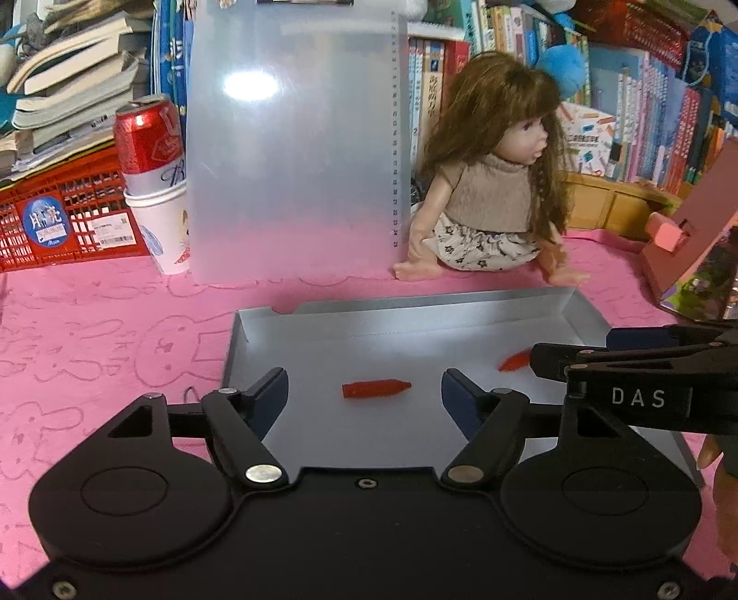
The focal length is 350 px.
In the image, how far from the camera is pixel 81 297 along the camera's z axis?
0.29 meters

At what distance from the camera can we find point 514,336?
274mm

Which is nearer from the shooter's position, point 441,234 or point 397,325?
point 397,325

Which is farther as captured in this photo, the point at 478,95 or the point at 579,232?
the point at 579,232

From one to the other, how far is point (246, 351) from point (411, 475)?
20.9cm

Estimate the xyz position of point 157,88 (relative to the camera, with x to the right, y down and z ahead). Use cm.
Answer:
(-22.3, -21.6, 27.1)

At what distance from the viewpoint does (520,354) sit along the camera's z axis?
25.3 cm

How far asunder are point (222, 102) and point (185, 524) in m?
0.34

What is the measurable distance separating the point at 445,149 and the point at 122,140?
0.996 feet

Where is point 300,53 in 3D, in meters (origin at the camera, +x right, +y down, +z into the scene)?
(-0.065, -0.235, 0.278)

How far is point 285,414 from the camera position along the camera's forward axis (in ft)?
0.69

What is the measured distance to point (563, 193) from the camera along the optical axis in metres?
0.33

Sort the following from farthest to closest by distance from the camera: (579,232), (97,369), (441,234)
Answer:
(579,232) → (441,234) → (97,369)

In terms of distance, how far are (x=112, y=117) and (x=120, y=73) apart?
0.157 ft

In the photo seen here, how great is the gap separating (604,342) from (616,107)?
0.37m

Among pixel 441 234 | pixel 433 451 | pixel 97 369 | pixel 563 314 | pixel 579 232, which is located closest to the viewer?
pixel 433 451

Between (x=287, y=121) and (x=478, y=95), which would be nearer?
(x=478, y=95)

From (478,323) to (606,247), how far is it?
316 millimetres

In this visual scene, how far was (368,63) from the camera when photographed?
0.30m

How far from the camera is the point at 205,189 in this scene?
29.4 cm

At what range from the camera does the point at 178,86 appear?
0.879 feet

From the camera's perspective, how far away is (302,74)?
28.7cm

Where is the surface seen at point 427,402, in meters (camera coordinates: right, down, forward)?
(0.041, 0.076, 0.224)
